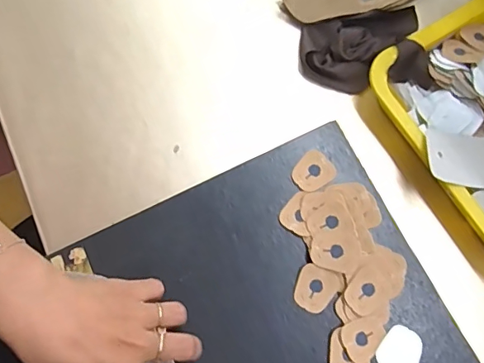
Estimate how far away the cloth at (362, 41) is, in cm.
48.9
